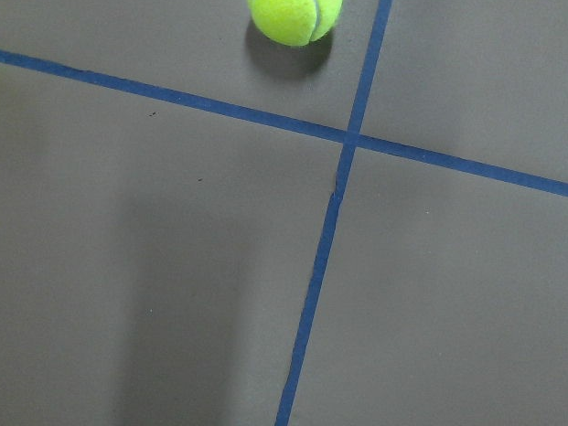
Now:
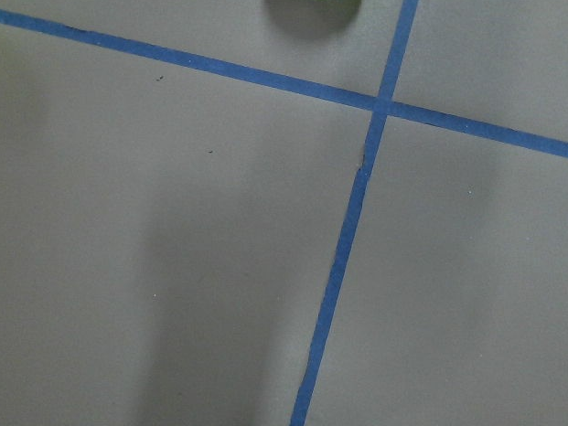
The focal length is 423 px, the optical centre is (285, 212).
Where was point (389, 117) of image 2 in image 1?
[357, 148]
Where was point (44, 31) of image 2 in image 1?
[42, 70]
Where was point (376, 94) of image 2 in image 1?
[345, 128]
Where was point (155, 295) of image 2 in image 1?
[150, 310]
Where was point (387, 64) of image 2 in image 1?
[354, 102]
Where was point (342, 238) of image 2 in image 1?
[318, 254]
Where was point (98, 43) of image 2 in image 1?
[94, 82]
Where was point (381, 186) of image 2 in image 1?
[352, 209]
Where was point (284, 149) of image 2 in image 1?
[266, 177]
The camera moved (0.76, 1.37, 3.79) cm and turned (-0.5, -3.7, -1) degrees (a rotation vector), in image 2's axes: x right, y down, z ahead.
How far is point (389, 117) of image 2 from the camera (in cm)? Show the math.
Same point in image 1: (357, 148)
Lens distortion: small
With the camera's turn undone = (357, 148) rotated by (0.5, 3.7, 1) degrees = (387, 145)
Shift in y = 145 - 117 = 28 px
Pixels from centre = 145 - 212 = -67 px
Depth = (focal length × move down - pixels from centre × move ahead) / shift = (423 × 1.37 - (-67) × 3.79) / 28 = (579.51 - (-253.93)) / 28 = 833.44 / 28 = 29.8 cm
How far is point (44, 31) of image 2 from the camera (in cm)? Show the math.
Same point in image 1: (42, 70)
Lens distortion: small
With the camera's turn undone = (42, 70) rotated by (0.5, 3.7, 1) degrees = (79, 67)
Shift in y = 67 - 31 = 36 px
Pixels from centre = 67 - 212 = -145 px
Depth = (focal length × move down - pixels from centre × move ahead) / shift = (423 × 1.37 - (-145) × 3.79) / 36 = (579.51 - (-549.55)) / 36 = 1129.06 / 36 = 31.4 cm
